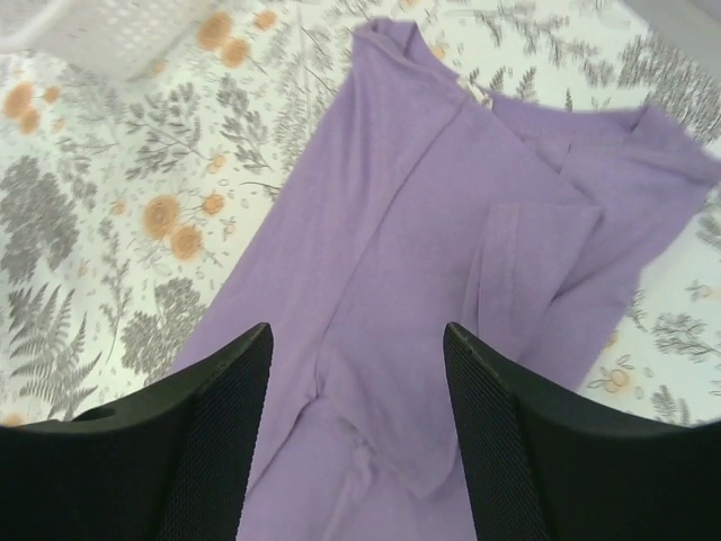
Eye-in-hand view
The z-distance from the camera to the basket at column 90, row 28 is thirty-five centimetres.
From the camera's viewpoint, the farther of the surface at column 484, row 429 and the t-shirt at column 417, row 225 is the t-shirt at column 417, row 225.
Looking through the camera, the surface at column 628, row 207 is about twenty-five centimetres away.
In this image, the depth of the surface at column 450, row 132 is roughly thirty centimetres.
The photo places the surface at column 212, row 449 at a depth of nine centimetres.
